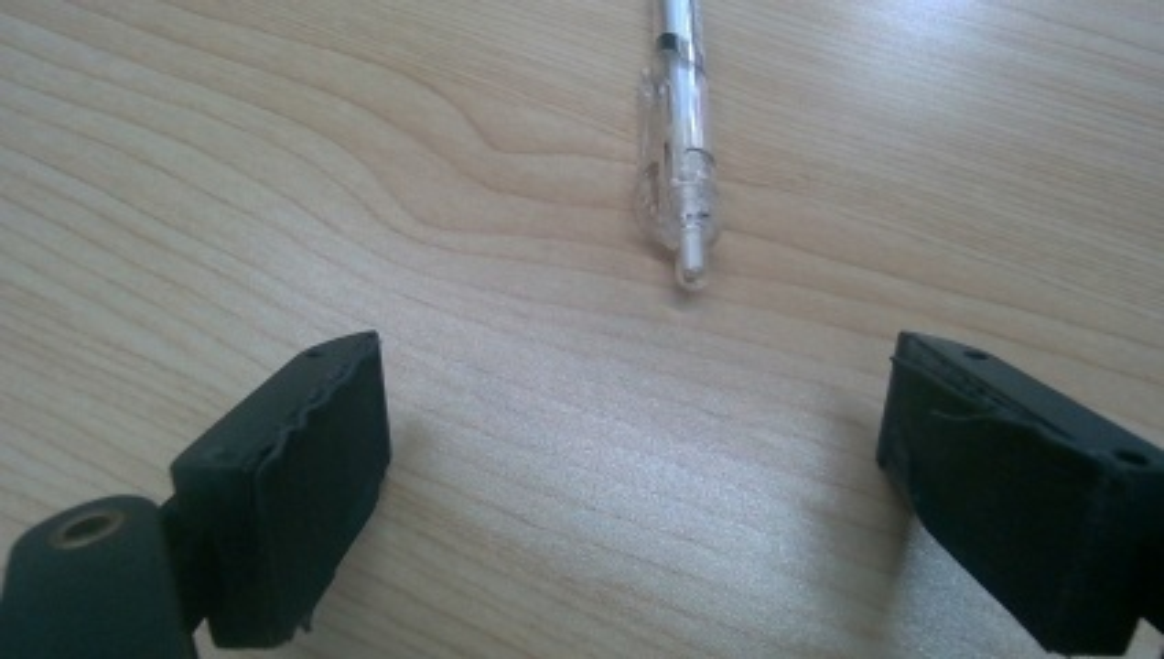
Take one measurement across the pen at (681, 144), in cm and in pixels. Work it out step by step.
Physical size: about 1.6 cm
Edges: (641, 148), (709, 142)
Apparent size = sqrt((709 - 641)^2 + (148 - 142)^2) = 68 px
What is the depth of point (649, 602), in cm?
9.1
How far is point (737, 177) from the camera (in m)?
0.130
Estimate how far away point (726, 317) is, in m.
0.114
